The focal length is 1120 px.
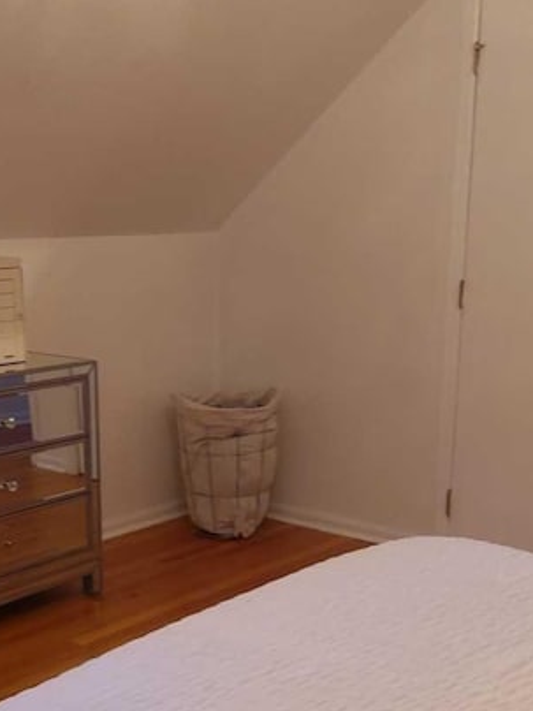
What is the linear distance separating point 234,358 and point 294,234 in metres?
0.58

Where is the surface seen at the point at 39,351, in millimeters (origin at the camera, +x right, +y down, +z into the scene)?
(-791, -11, 3913)

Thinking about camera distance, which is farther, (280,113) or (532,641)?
(280,113)

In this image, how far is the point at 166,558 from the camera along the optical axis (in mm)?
3992

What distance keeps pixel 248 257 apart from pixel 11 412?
1410mm

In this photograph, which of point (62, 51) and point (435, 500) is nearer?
point (62, 51)

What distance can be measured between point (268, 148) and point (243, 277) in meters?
0.53

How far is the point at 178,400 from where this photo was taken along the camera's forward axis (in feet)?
13.9

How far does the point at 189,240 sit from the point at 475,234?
1.18m

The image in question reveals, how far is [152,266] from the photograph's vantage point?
430 cm

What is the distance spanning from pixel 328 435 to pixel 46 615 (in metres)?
1.35

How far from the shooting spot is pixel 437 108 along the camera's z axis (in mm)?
3862

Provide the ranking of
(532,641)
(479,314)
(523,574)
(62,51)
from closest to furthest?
1. (532,641)
2. (523,574)
3. (62,51)
4. (479,314)

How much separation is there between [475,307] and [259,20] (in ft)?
3.81

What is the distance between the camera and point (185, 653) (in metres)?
1.67

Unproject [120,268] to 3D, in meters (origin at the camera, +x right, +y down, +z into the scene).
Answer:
(-0.54, -0.32, 4.18)

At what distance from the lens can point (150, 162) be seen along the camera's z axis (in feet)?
12.7

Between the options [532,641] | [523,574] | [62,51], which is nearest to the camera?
[532,641]

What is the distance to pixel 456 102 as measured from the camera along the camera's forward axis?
3.81 metres

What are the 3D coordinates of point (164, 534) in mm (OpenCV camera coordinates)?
(-397, 694, 4284)

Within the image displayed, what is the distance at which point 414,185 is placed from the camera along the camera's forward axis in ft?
12.9

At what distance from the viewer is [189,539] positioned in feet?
13.8
